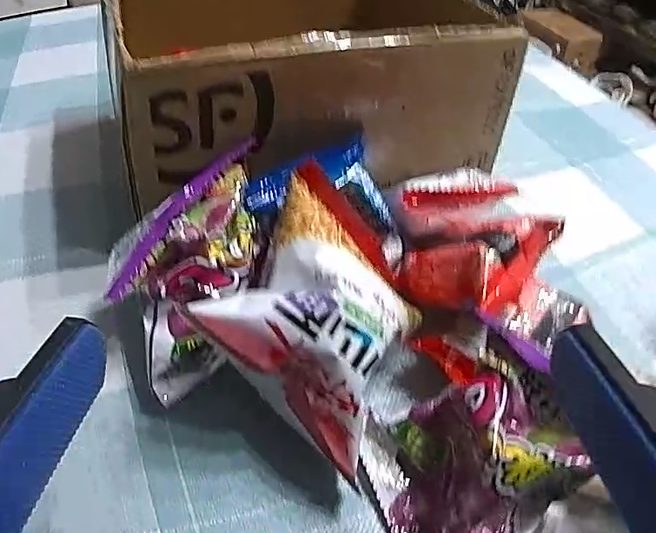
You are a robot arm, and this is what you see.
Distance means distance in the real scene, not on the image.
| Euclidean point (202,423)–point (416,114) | 21.2 cm |
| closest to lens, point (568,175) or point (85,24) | Point (568,175) |
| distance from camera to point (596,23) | 181.0 cm |
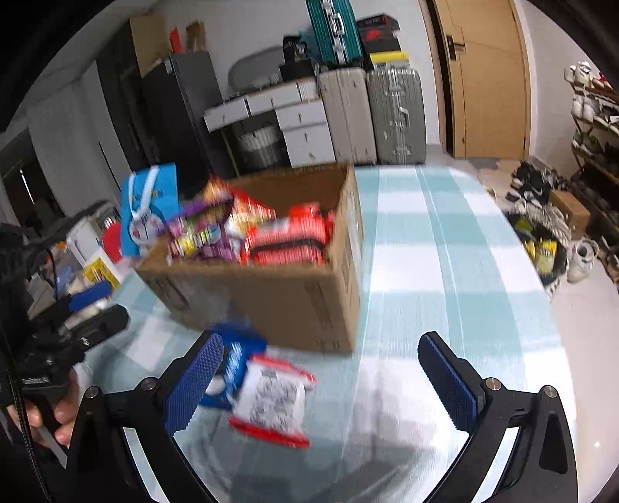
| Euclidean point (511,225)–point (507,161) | 182.9 cm |
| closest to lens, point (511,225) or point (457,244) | Point (457,244) |
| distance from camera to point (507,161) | 161.1 cm |
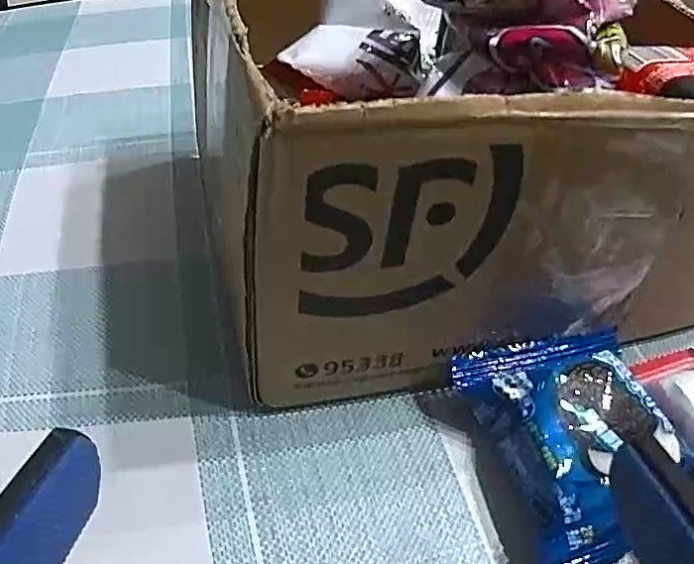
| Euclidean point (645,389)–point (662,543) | 14.2 cm |
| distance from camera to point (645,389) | 21.5 cm |
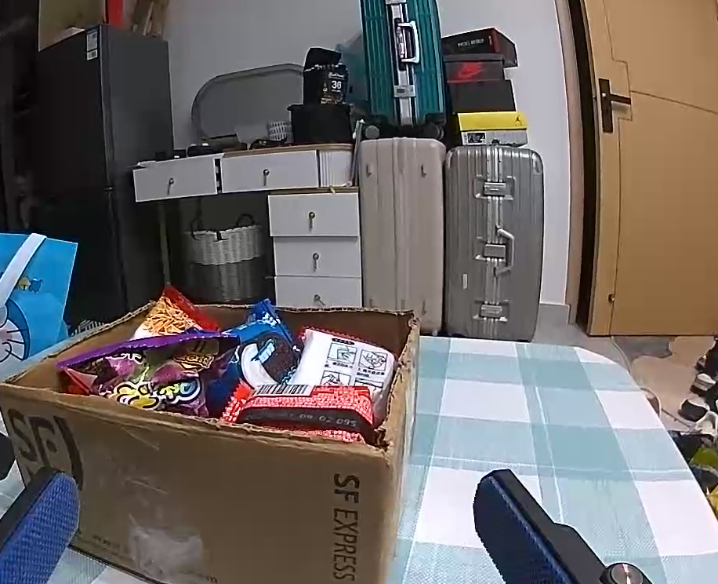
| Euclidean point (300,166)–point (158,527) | 205.4 cm |
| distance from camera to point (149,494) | 19.8 cm |
